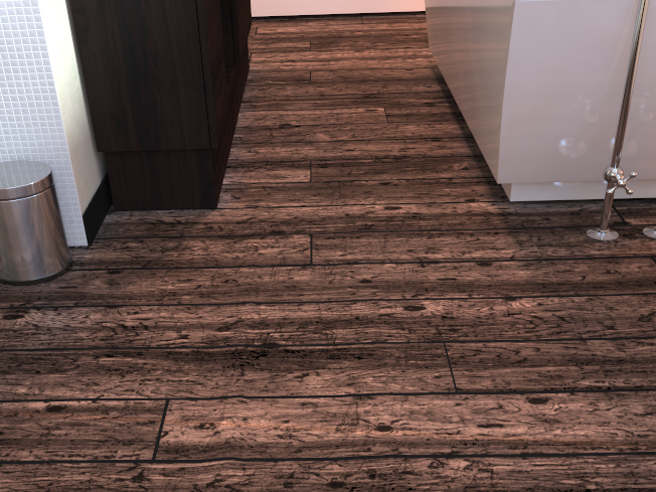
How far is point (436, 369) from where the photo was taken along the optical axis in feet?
6.36

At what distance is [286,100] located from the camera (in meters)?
3.89

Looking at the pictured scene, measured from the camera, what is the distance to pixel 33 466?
1.66 meters

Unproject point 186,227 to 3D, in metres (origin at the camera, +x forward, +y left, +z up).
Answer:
(2.66, 0.42, 0.05)

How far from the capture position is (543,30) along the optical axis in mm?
2320

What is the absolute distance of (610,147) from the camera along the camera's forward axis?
8.47 feet

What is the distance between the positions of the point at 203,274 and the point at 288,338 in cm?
42

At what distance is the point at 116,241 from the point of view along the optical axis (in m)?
2.58

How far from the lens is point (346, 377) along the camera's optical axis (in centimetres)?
191

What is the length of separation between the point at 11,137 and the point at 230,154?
1.00 m

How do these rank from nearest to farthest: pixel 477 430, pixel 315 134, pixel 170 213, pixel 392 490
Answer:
pixel 392 490
pixel 477 430
pixel 170 213
pixel 315 134

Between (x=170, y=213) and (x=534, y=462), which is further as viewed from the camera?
(x=170, y=213)

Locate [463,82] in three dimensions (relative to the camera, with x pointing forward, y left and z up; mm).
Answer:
(3189, -471, 569)

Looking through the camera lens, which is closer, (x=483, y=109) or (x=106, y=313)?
(x=106, y=313)

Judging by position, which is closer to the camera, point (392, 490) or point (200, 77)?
point (392, 490)

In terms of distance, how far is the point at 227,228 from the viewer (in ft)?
8.68

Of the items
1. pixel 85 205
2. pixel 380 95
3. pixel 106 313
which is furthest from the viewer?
pixel 380 95

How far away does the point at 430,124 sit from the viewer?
11.6ft

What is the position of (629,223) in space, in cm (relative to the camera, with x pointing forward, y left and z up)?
(262, -87, 6)

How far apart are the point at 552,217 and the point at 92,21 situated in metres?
1.43

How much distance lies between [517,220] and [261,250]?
76 centimetres

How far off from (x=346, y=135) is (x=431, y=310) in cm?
139

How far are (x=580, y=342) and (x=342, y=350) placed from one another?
1.76 ft
